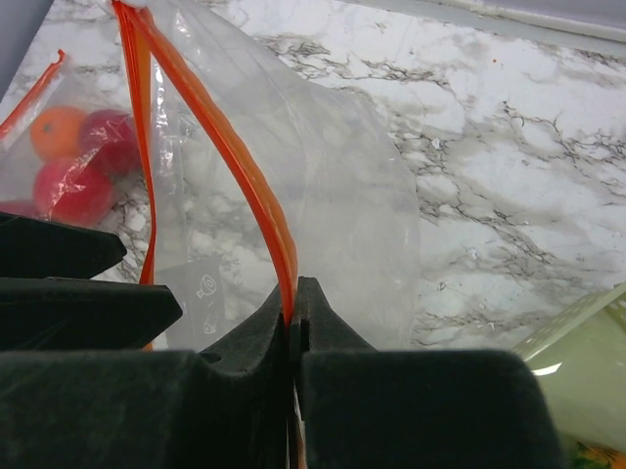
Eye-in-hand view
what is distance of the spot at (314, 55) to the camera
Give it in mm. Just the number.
461
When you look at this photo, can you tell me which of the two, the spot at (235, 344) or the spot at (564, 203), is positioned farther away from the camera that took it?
spot at (564, 203)
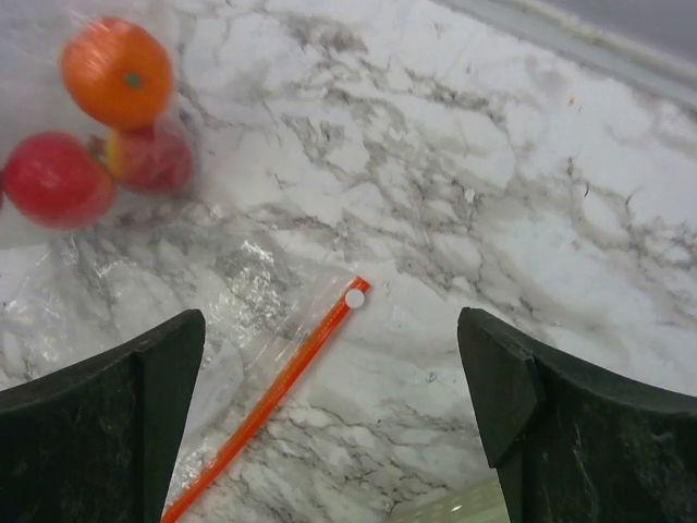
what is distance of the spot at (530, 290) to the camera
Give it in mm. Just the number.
334
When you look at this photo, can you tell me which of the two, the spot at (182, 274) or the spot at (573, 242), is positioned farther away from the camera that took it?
spot at (182, 274)
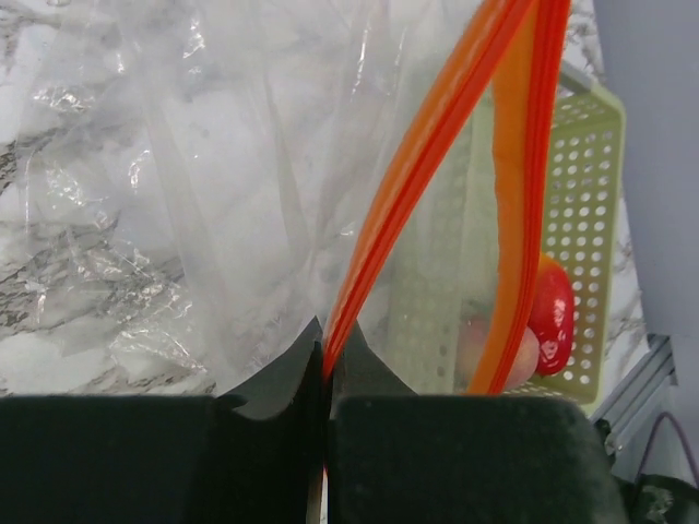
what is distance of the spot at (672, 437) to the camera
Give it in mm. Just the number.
693
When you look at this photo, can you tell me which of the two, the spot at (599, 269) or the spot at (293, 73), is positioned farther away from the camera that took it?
spot at (599, 269)
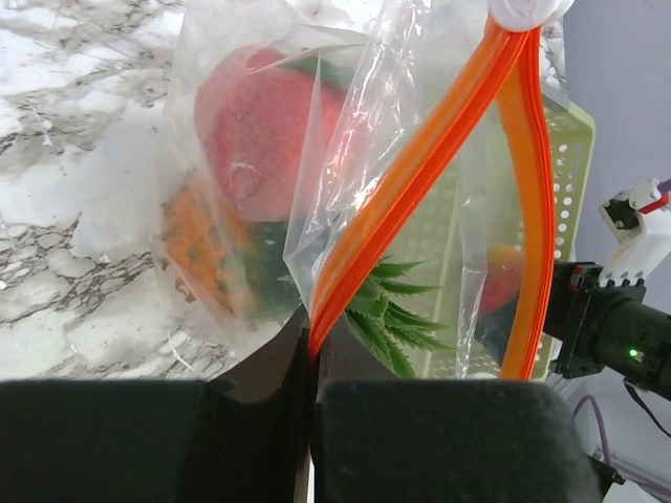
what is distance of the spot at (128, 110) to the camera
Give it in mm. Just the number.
257
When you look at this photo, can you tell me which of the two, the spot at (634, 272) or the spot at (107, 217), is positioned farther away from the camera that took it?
spot at (634, 272)
